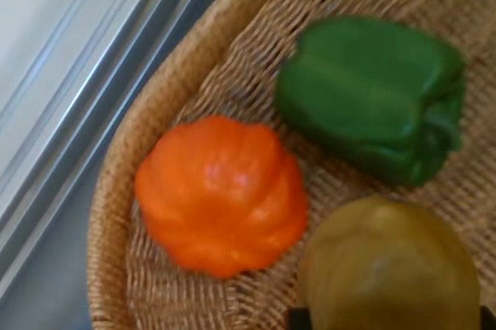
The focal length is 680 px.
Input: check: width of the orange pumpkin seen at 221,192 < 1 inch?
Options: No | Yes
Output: No
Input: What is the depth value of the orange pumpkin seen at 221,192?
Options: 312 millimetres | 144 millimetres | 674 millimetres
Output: 312 millimetres
